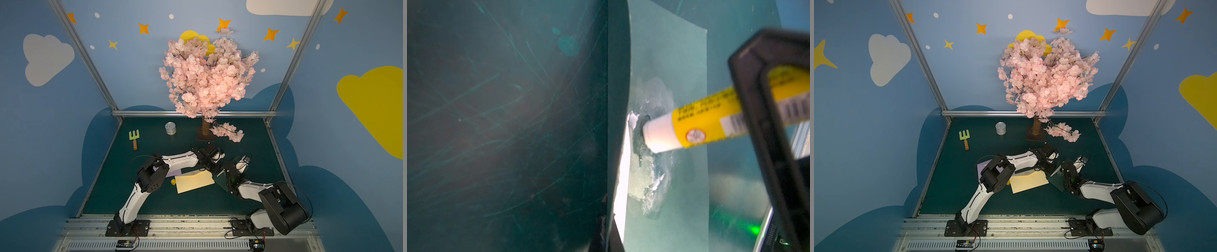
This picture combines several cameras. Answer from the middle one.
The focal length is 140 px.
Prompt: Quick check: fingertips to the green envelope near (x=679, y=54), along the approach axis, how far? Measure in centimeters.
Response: 7.8 centimeters

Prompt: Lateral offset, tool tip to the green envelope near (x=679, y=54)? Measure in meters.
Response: right: 0.065 meters

